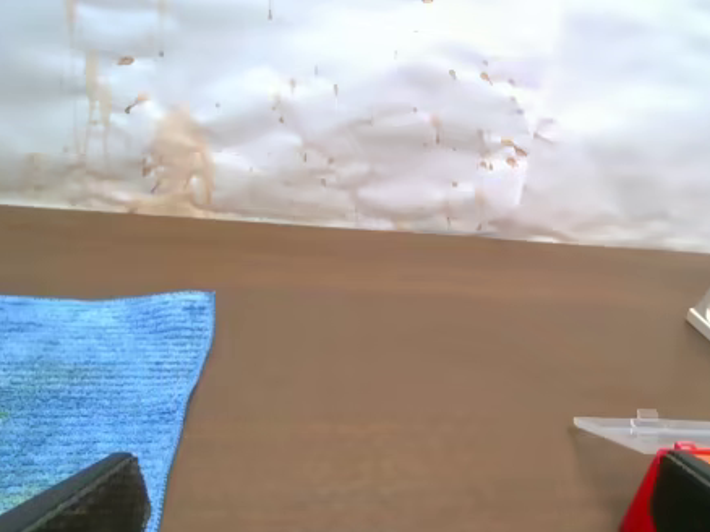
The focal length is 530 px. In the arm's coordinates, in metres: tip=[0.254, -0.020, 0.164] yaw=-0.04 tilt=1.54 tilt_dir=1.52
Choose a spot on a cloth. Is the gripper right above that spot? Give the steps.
Cloth: pixel (8, 403)
Where the gripper would land: below the image
Error right in the image ~ -0.216 m
Error up in the image ~ 0.161 m
Image right, in the arm's axes = (cos(yaw), sin(yaw)) = (cos(-0.04), sin(-0.04)) = (0.999, -0.040)
Image up, in the arm's axes = (-sin(yaw), cos(yaw)) = (0.040, 0.999)
Move = error right * image right + error up * image up = -0.216 * (0.999, -0.040) + 0.161 * (0.040, 0.999) = (-0.209, 0.169) m
Target = tip + move = (0.254, -0.020) + (-0.209, 0.169) = (0.045, 0.149) m
Distance to move = sqrt((-0.209)**2 + 0.169**2) = 0.269 m
Lined up (within 0.02 m)? 0.269 >= 0.02, so no
